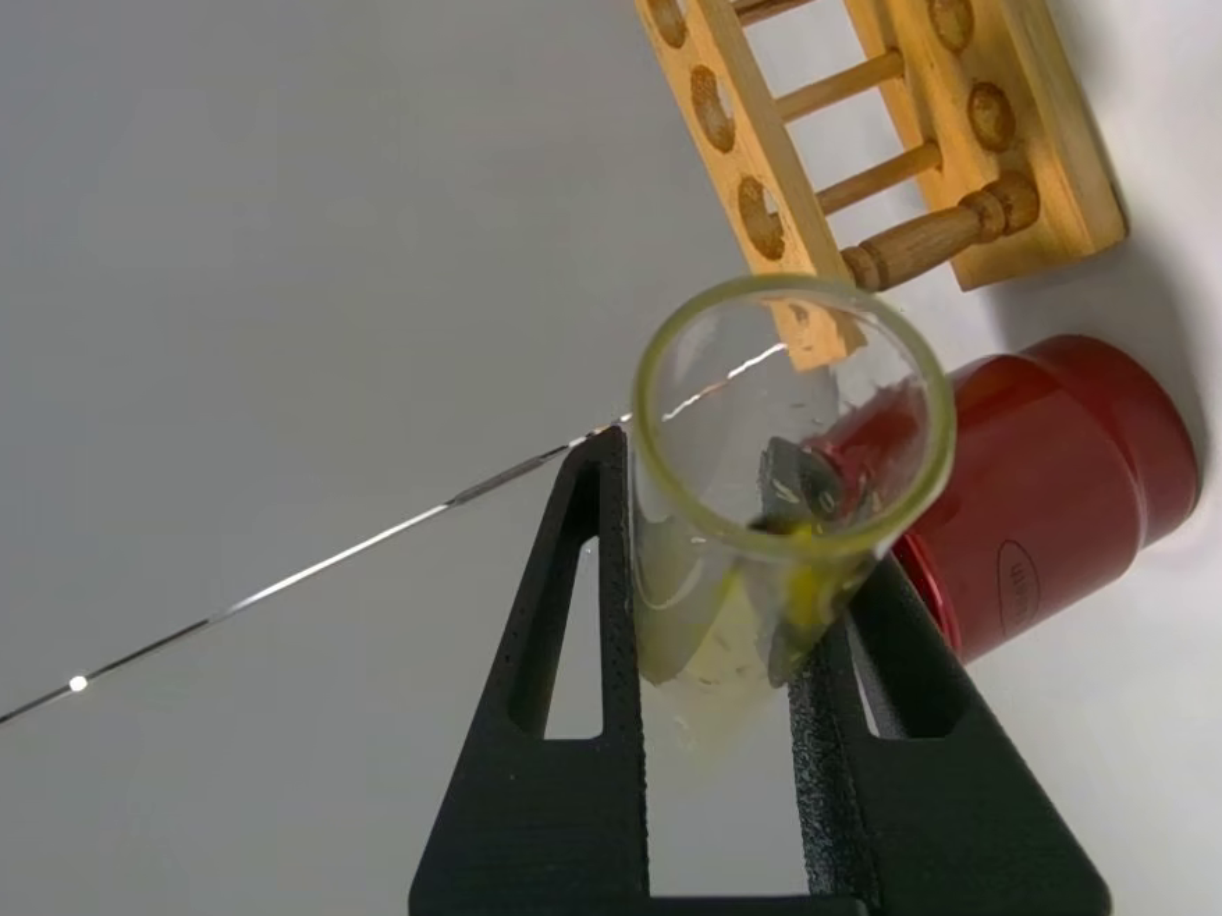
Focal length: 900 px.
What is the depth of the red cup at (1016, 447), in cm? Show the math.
True span: about 7.3 cm
Endpoints: (970, 366), (1096, 589)
Span in pixels = sqrt((1096 - 970)^2 + (589 - 366)^2) = 256 px
Distance from the camera = focal length * true span / span in pixels = 900 * 7.3 / 256 = 25.7 cm
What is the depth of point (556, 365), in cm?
43.9
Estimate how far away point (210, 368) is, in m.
0.416
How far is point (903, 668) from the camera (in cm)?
9.2
